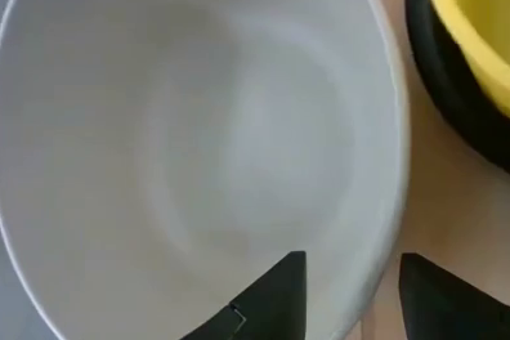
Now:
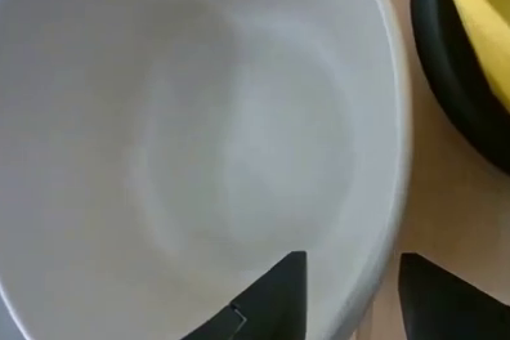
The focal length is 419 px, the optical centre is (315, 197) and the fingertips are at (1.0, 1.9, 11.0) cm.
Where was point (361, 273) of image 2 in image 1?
[362, 271]
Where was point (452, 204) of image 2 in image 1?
[447, 194]
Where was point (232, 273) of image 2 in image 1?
[243, 266]
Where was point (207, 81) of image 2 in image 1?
[213, 83]
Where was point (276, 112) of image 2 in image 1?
[279, 112]
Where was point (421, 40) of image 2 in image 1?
[415, 40]
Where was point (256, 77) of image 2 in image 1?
[258, 79]
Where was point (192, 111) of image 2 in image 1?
[199, 112]
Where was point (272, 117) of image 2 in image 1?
[275, 117]
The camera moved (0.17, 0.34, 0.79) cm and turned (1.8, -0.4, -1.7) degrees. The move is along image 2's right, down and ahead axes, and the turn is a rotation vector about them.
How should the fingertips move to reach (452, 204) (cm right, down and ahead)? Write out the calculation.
Match in image 1: (447, 194)
Lens distortion: small
With the camera's turn undone = (447, 194) rotated by (-1.8, 0.4, 1.7) degrees = (450, 211)
Disparity in y = 211 − 204 = 7 px, too small to triangulate
Depth by eye ≈ 16.3 cm
Right of the camera = (x − centre x) × depth / focal length = (452 − 315) × 16.3 / 419 = 5.3 cm
Down from the camera = (y − centre y) × depth / focal length = (204 − 197) × 16.3 / 419 = 0.3 cm
Offset = (right, down, depth) − fingertips = (5.3, 0.3, 16.3) − (1.0, 1.9, 11.0) = (4.3, -1.6, 5.3) cm
Would the fingertips close on that exact spot? no
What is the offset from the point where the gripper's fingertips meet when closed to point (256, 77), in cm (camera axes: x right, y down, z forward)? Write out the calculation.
Match in image 1: (258, 79)
Lens distortion: small, but the parallax is too slight for a reliable depth
Depth by eye ≈ 18.3 cm
Right of the camera = (x − centre x) × depth / focal length = (256 − 315) × 18.3 / 419 = -2.6 cm
Down from the camera = (y − centre y) × depth / focal length = (77 − 197) × 18.3 / 419 = -5.2 cm
Offset = (right, down, depth) − fingertips = (-2.6, -5.2, 18.3) − (1.0, 1.9, 11.0) = (-3.6, -7.1, 7.3) cm
Would the fingertips close on that exact spot? no
